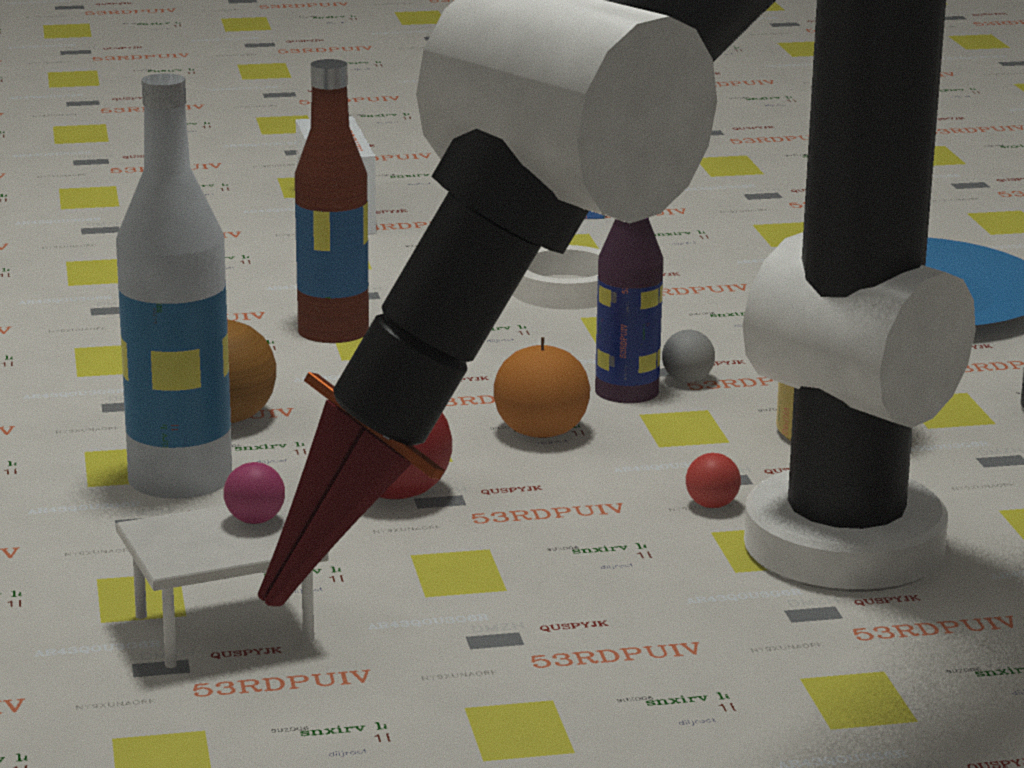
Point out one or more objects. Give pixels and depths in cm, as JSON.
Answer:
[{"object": "bottle", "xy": [173, 314], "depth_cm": 178.6}]

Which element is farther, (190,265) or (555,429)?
(555,429)

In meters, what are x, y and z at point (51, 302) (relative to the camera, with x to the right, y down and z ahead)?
(-0.398, -0.070, 2.205)

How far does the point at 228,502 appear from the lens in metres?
1.635

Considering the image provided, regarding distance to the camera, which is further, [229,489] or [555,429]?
[555,429]

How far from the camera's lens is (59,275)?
2.268m

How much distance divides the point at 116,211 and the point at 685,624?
964mm

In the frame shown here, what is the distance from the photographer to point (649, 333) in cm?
199.4

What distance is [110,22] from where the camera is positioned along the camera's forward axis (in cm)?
309.3

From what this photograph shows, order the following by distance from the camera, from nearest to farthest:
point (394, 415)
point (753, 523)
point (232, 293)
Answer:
point (394, 415)
point (753, 523)
point (232, 293)

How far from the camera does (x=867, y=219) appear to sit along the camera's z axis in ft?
5.385

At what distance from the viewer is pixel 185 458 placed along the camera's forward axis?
1.829 m

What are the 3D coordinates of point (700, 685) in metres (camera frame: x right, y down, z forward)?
(0.118, 0.188, 1.594)

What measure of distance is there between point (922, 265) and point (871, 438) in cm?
12.1

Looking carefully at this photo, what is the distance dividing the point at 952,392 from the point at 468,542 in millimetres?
349

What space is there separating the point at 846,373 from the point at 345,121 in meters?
0.579

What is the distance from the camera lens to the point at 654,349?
200.4 centimetres

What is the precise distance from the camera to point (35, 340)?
2123mm
